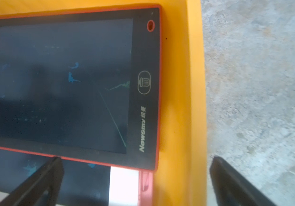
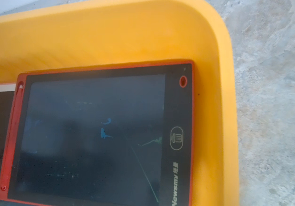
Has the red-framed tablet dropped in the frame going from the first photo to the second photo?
Yes
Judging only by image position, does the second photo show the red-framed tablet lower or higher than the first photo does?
Lower
